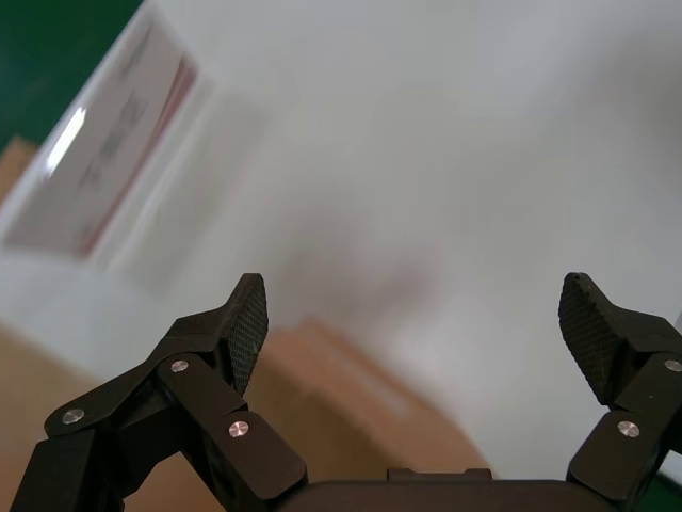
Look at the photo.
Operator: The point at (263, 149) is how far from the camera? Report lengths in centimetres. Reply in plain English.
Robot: About 37 centimetres from the camera.
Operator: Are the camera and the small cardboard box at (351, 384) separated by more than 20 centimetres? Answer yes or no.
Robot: Yes
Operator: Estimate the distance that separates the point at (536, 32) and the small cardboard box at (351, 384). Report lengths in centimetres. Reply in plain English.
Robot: Straight line: 34 centimetres.
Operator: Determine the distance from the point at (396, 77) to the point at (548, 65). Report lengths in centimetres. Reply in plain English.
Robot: Close to 14 centimetres.
